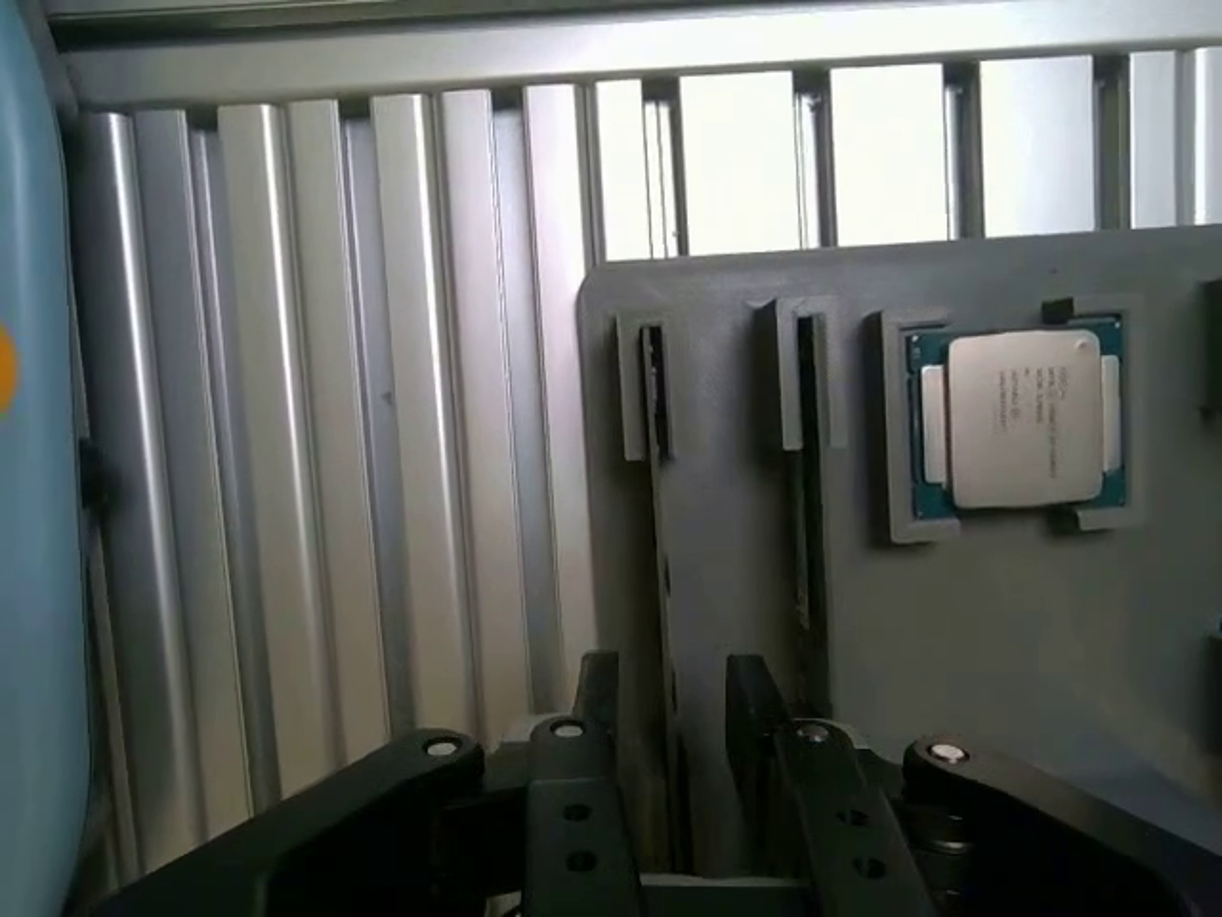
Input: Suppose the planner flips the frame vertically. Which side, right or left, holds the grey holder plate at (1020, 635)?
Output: Right
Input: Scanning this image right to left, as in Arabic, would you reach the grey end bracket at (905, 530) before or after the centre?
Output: Before
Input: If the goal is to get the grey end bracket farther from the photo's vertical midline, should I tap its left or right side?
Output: Left
